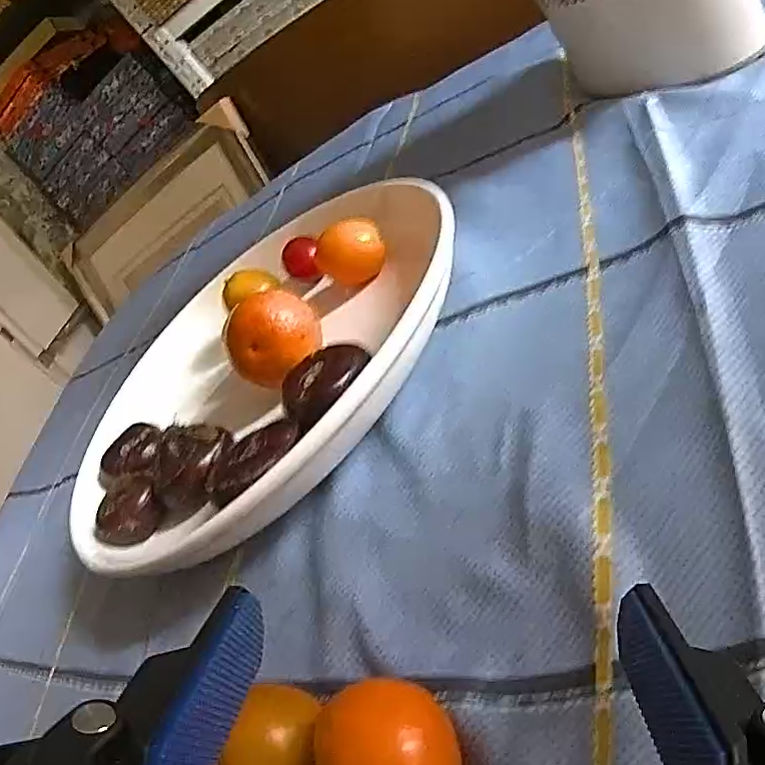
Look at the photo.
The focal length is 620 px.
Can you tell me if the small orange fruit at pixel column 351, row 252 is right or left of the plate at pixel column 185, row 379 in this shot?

Right

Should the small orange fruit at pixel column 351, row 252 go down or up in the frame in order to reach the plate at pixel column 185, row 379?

Down

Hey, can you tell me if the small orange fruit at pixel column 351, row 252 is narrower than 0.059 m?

Yes

